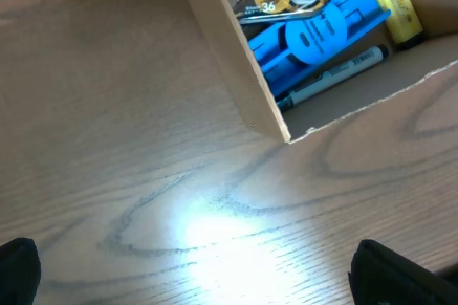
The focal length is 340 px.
Relative to the claw's center line in the wrist camera, how far up or down is the marker located at <374, 55>?
Answer: up by 0.5cm
What distance is the yellow highlighter located at <402, 22> from the robot's fingertips?
[A] 96.4cm [B] 54.3cm [C] 17.3cm [D] 30.6cm
Answer: D
sideways offset the marker located at <374, 55> vs gripper
[A] left by 16.3cm [B] right by 16.3cm
Answer: B
